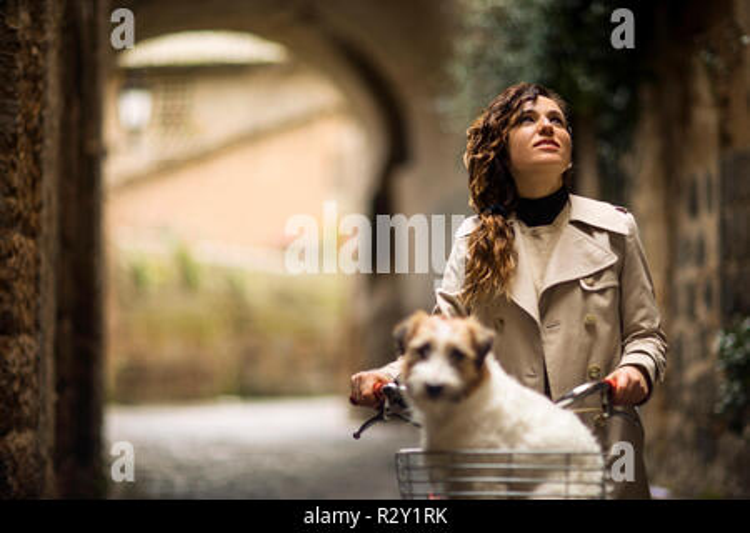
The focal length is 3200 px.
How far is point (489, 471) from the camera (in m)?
5.85
